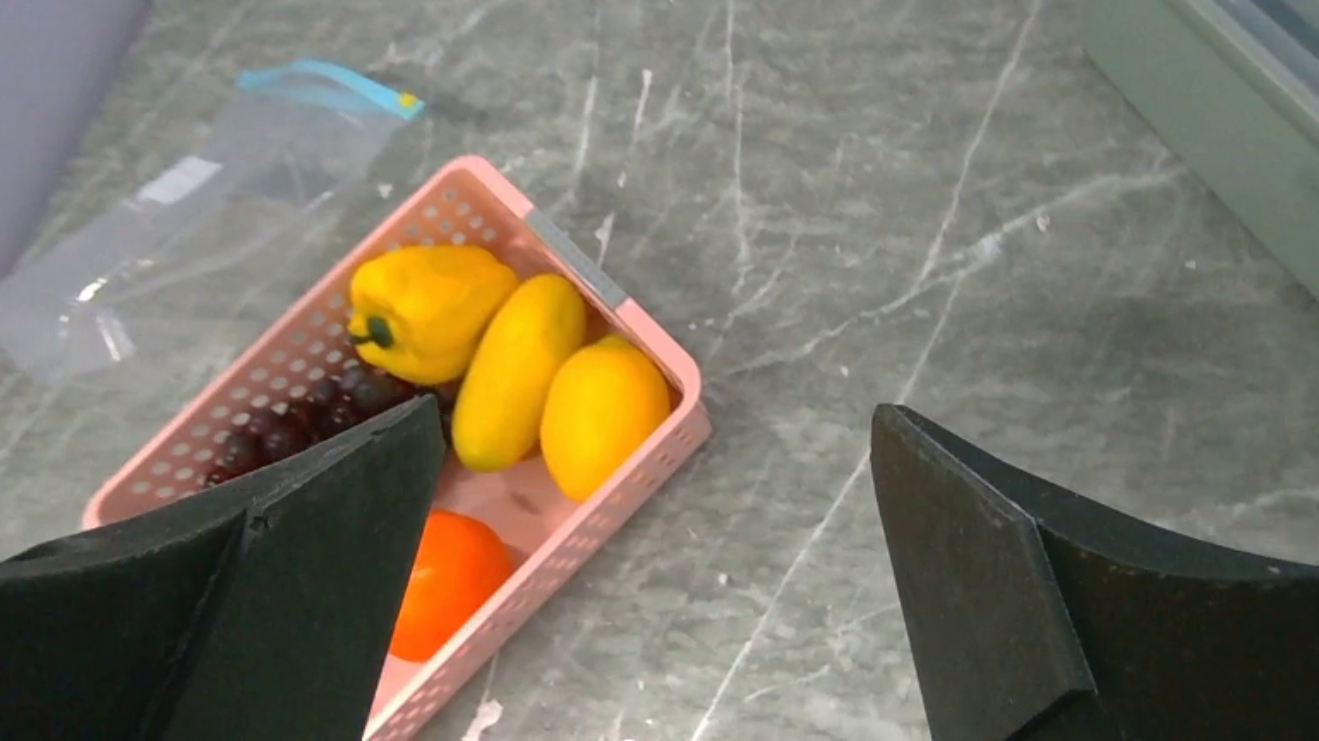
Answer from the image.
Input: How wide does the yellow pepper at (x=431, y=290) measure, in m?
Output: Best guess: 0.074 meters.
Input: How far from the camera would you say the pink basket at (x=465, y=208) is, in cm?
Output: Approximately 44.8 centimeters.
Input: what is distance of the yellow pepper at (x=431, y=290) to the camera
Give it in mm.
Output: It's about 400 millimeters away.
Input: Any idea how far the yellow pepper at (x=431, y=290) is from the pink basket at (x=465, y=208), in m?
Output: Approximately 0.071 meters.
